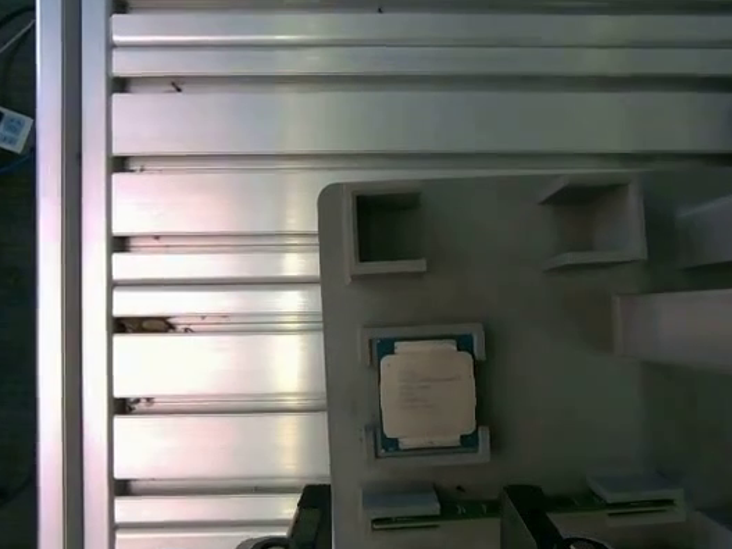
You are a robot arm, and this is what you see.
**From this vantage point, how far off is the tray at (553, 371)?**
The tray at (553, 371) sits about 26.2 centimetres away.

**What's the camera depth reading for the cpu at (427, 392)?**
It's 24.8 centimetres away.

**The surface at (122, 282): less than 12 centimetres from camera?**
Nope.

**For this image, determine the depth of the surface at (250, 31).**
Its depth is about 28.0 centimetres.

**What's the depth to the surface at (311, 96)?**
It's 27.8 centimetres away.

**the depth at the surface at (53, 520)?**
Somewhere near 26.4 centimetres.

